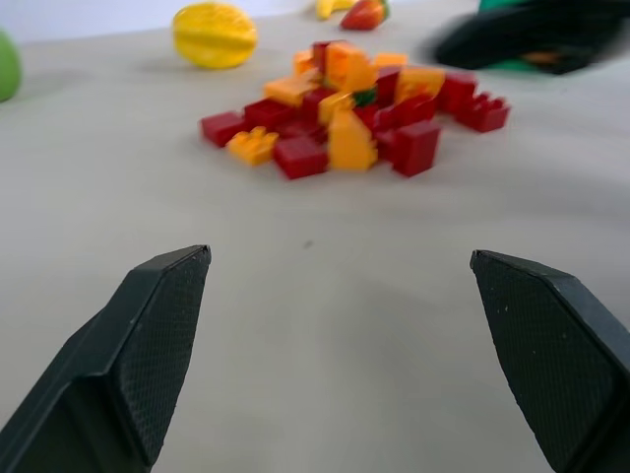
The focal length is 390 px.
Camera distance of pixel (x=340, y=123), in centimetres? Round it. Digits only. 26
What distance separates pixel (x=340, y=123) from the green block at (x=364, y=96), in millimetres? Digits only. 64
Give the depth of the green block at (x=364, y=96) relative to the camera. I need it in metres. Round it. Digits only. 0.31
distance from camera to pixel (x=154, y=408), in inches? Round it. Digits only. 3
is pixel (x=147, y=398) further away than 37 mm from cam yes
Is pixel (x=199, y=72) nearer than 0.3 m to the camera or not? no
